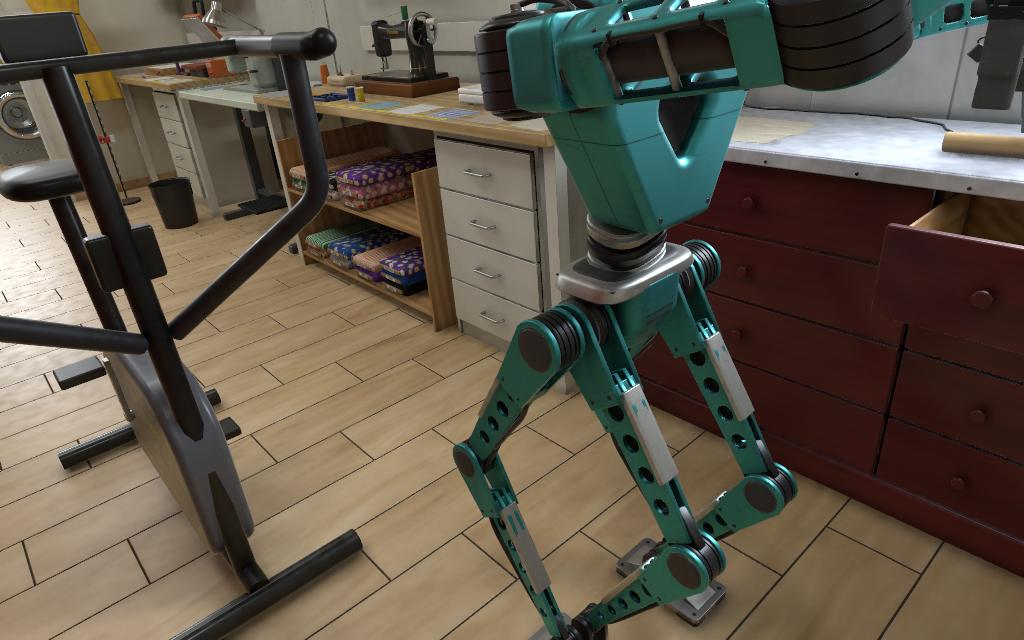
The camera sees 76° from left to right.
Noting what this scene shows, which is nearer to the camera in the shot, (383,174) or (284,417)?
(284,417)

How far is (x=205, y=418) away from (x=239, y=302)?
175.1 centimetres

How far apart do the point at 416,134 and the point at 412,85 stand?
2.537 feet

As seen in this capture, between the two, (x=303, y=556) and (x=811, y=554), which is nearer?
(x=811, y=554)

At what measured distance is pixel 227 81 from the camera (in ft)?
13.19

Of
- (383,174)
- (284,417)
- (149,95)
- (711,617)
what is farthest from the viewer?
(149,95)

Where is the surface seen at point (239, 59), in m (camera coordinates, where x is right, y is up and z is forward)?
(-1.497, 1.432, 3.587)

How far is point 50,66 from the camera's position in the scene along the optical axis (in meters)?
1.03

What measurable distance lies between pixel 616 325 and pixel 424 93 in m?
1.85

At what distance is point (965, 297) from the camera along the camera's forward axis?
1.02 meters

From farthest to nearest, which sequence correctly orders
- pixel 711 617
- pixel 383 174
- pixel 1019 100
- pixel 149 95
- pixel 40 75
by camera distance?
1. pixel 149 95
2. pixel 383 174
3. pixel 1019 100
4. pixel 711 617
5. pixel 40 75

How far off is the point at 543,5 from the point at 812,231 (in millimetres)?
939

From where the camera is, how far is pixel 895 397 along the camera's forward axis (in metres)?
1.41

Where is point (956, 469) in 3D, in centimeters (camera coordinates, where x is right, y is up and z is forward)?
(92.8, -31.2, 136.3)

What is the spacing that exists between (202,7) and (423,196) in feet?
8.89

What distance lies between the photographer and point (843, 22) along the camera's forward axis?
1.390 feet

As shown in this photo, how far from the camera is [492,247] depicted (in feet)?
6.97

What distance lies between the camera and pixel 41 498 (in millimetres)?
1810

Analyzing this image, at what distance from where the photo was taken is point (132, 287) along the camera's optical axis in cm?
117.0

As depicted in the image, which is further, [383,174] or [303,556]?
[383,174]

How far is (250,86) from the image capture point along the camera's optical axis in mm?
3544

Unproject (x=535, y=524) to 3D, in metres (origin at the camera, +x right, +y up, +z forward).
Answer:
(0.057, -0.494, 1.577)

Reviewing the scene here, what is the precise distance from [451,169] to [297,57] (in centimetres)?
110.6
